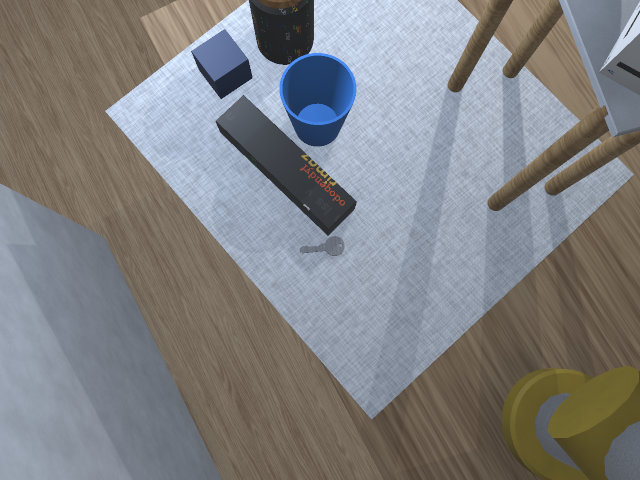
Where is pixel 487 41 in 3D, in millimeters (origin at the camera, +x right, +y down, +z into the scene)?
(172, -204, 585)

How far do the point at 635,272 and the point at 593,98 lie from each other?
0.218 metres

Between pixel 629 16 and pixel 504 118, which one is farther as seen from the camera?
pixel 504 118

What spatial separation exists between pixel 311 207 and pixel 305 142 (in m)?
0.093

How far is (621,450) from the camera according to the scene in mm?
420

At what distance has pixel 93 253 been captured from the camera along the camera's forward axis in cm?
123.2

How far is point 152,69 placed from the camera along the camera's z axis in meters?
1.472

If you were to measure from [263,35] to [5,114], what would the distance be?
108.8 centimetres

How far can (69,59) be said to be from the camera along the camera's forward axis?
4.839 ft

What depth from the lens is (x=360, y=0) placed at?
723mm

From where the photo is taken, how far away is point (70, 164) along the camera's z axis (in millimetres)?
1423

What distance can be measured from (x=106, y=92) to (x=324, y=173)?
1.032 meters

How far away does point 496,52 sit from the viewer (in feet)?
2.335

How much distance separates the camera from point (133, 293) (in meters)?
1.366

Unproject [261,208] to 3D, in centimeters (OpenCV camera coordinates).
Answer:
(-6.9, -3.7, 67.2)

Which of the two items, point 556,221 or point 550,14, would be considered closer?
point 550,14

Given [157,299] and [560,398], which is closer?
[560,398]

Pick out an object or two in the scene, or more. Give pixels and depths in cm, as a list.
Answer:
- cup [317, 96]: 67.7 cm
- block [222, 64]: 65.4 cm
